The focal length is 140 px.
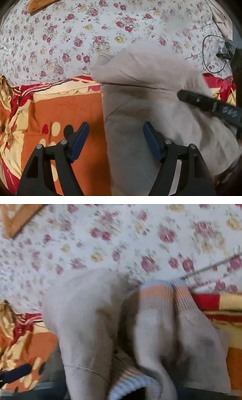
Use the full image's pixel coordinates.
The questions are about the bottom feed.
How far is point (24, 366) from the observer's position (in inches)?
6.90

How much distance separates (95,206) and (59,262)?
161mm

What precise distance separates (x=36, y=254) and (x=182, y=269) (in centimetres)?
39.3

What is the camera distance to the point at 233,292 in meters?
0.191

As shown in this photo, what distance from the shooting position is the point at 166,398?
0.223ft

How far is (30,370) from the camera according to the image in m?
0.182

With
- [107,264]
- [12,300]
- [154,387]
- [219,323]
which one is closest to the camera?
[154,387]

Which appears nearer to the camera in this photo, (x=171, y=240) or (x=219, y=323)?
(x=219, y=323)

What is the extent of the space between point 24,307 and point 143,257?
0.505m

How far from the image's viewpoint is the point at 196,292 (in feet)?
0.730

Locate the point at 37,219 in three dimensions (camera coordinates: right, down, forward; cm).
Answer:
(-22.8, -24.2, 30.8)

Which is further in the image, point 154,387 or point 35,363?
point 35,363

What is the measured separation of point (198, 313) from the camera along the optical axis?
142 mm

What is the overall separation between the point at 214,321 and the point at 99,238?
9.92 inches

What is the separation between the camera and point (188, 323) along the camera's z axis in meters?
0.136

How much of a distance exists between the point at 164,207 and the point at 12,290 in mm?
641

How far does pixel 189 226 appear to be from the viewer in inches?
7.38

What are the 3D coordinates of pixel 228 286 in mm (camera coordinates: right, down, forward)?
(181, -32, 192)

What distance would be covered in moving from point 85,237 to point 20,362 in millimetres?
370

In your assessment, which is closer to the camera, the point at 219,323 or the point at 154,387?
the point at 154,387

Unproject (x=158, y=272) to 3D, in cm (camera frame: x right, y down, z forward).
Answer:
(6.2, -5.0, 23.3)

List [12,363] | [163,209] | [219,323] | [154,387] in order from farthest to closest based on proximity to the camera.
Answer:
1. [12,363]
2. [163,209]
3. [219,323]
4. [154,387]

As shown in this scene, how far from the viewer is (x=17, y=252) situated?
16.06 inches
